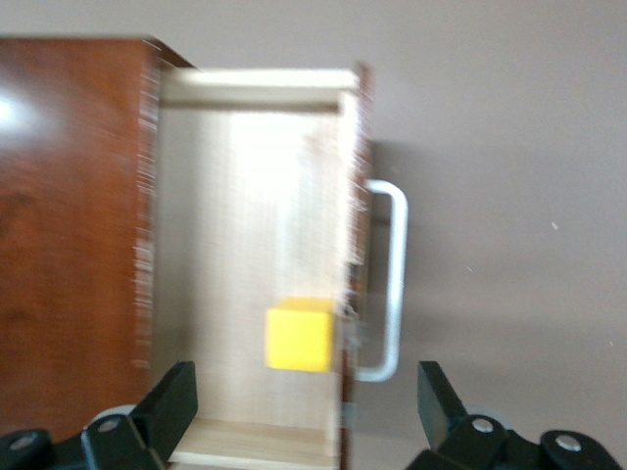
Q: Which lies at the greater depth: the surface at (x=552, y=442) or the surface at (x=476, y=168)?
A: The surface at (x=476, y=168)
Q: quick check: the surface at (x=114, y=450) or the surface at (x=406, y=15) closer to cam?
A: The surface at (x=114, y=450)
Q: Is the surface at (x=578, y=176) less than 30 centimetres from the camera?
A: No
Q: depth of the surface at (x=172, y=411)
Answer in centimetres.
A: 13.1 centimetres
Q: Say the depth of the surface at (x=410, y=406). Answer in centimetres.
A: 45.4 centimetres
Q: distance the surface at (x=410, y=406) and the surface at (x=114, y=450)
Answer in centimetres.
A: 42.1 centimetres
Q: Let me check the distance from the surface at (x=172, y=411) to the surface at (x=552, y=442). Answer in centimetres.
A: 11.6 centimetres
